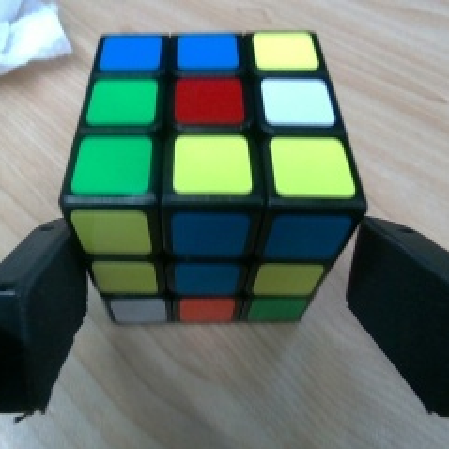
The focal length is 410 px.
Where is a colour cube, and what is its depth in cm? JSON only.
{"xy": [213, 201], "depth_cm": 6.7}
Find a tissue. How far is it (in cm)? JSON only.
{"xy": [4, 32], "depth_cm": 17.5}
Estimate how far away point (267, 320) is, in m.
0.115
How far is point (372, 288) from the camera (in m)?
0.082
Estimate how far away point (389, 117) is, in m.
0.166
